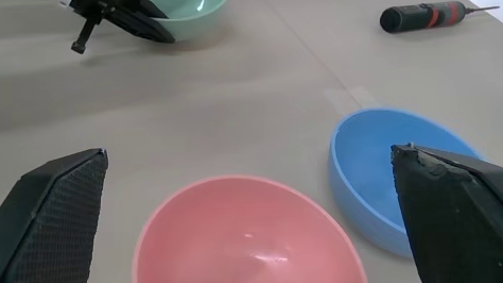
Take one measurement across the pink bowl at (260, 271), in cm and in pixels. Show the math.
Physical size ≈ 13.3 cm
Opposite edges: (134, 271), (364, 271)
Apparent size = 364 − 134 = 230 px
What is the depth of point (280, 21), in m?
0.54
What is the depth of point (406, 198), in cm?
9.2
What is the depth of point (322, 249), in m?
0.27
